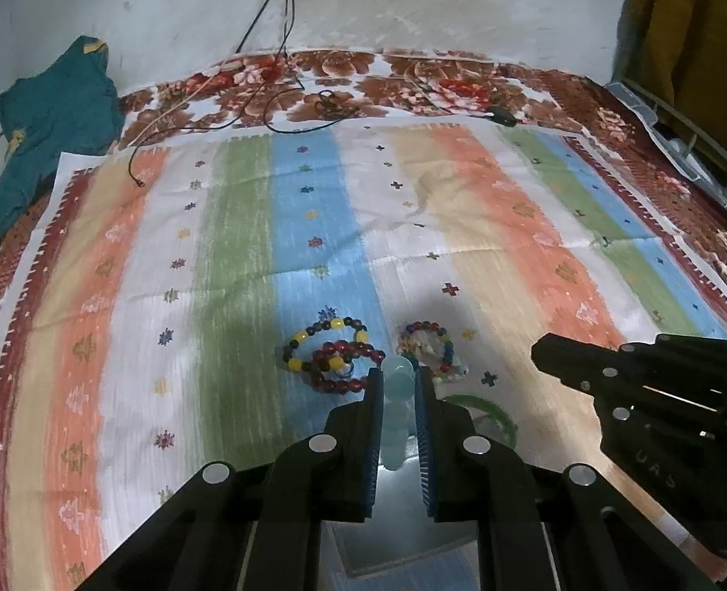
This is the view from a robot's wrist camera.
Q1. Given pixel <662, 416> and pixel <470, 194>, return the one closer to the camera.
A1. pixel <662, 416>

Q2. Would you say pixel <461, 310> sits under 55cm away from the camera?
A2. yes

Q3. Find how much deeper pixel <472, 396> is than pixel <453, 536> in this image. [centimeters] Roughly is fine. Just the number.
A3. 8

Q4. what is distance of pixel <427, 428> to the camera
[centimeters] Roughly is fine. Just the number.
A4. 9

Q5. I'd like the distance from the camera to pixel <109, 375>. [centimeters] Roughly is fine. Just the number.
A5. 30

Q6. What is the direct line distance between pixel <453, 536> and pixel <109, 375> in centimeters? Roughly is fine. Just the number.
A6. 38

